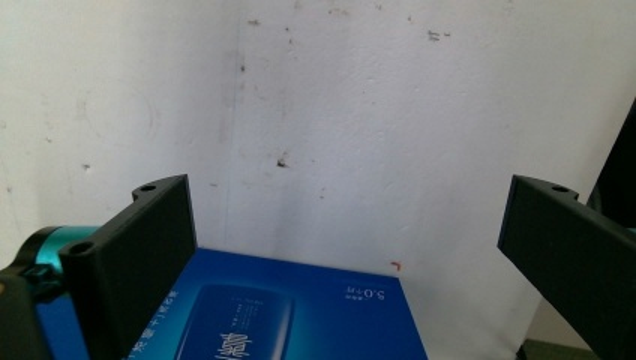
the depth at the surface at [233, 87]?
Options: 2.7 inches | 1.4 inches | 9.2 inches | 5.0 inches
9.2 inches
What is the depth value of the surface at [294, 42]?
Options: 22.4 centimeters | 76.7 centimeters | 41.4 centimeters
22.4 centimeters
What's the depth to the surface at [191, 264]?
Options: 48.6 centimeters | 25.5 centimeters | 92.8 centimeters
25.5 centimeters
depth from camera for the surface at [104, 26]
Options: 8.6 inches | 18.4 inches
8.6 inches
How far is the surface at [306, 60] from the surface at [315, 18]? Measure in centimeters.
2.8 centimeters
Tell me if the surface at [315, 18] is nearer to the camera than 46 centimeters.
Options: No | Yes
Yes
